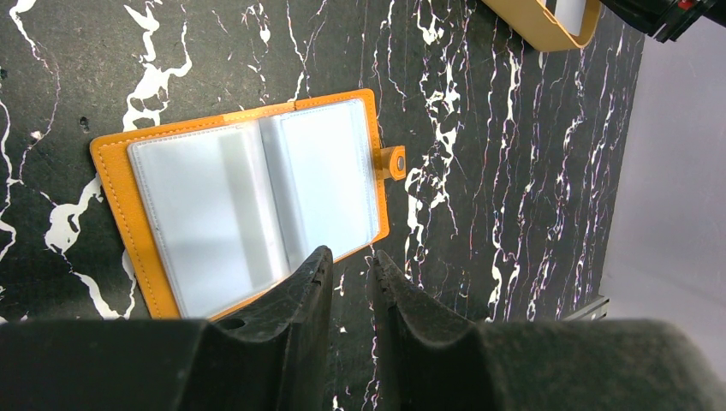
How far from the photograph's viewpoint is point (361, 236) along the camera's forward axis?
246mm

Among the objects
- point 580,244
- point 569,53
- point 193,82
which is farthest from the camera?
point 580,244

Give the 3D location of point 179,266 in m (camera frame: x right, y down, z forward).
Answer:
(-0.085, 0.028, 0.177)

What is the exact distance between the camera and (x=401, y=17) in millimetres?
253

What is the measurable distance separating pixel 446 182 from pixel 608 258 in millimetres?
539

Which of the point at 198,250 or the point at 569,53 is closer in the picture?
the point at 198,250

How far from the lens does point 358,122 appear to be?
229mm

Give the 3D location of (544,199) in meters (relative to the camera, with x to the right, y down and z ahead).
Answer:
(0.228, -0.012, 0.448)

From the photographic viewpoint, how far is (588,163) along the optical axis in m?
0.52

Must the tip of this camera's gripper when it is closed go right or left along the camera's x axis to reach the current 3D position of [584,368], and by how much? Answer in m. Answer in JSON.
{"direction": "right", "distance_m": 0.021}

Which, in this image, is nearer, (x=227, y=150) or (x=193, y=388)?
(x=193, y=388)

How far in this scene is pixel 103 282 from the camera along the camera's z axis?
16.5 cm

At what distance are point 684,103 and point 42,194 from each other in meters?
0.80

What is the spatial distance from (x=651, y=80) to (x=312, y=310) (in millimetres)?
768

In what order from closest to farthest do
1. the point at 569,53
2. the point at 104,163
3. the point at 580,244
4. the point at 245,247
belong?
the point at 104,163 < the point at 245,247 < the point at 569,53 < the point at 580,244

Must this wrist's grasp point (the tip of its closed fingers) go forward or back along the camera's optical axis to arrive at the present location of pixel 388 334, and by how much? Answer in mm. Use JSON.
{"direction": "back", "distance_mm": 64}

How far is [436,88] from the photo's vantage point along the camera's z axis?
0.29m

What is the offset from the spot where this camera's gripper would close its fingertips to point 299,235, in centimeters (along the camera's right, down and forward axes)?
(-3.1, -0.2, 6.6)

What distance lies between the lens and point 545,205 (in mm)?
453

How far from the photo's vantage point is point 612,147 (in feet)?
1.90

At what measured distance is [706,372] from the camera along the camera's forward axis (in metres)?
0.03

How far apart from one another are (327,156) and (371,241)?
0.244 feet

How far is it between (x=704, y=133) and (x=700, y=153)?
0.03 m

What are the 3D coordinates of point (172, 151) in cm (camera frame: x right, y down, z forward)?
(-8.3, -2.6, 16.6)

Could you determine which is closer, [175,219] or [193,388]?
[193,388]

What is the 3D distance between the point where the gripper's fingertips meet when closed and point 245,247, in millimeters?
75

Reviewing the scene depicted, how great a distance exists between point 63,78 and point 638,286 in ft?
2.66
